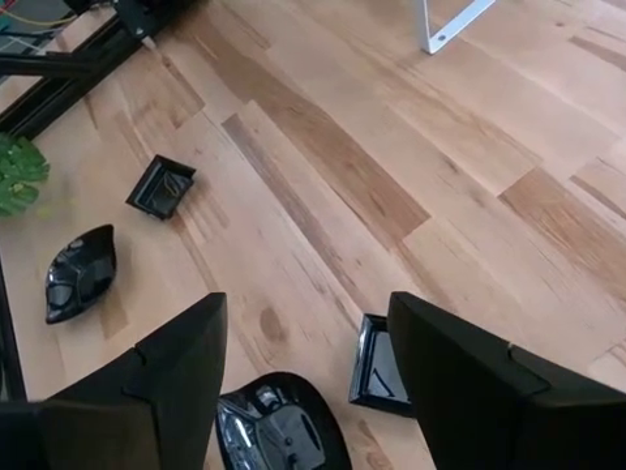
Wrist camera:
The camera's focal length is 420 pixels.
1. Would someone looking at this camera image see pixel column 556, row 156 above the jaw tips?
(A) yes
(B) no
A
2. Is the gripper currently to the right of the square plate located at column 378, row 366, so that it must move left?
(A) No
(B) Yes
A
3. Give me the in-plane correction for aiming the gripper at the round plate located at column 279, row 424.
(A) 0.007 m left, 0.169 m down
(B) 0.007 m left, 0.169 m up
A
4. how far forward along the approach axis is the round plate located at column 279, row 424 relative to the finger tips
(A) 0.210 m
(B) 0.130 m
B
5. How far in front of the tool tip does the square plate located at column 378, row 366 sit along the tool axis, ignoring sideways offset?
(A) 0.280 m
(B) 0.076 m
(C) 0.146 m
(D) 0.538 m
C
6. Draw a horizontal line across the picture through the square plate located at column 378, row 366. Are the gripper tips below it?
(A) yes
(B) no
B
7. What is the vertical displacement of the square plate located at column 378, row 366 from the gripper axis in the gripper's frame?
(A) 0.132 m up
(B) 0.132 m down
B
